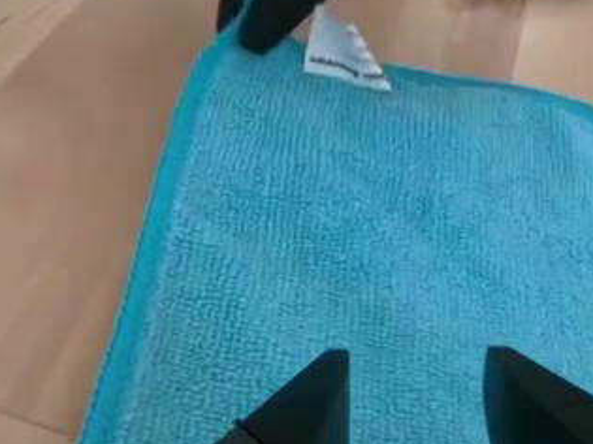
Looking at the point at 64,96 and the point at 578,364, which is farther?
the point at 64,96

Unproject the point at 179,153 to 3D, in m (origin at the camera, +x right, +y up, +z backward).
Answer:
(-0.032, 0.019, -0.175)

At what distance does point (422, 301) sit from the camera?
15.8 centimetres

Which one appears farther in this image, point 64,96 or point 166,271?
point 64,96

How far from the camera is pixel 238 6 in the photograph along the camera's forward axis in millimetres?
185

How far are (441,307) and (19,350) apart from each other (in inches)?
3.97

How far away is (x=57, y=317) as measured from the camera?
0.470 ft

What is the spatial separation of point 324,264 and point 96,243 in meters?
0.057

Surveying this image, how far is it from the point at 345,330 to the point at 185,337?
0.038 m

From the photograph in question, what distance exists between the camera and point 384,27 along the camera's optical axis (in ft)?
0.730

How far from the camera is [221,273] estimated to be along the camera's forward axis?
0.507 feet

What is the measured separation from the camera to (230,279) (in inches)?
6.07

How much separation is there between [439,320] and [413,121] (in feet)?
0.231

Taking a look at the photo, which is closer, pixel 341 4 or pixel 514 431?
pixel 514 431

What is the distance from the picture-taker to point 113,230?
0.159 meters

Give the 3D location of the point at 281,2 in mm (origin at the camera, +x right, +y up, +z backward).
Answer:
(-4, 63, -182)

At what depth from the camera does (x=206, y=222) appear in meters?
0.163
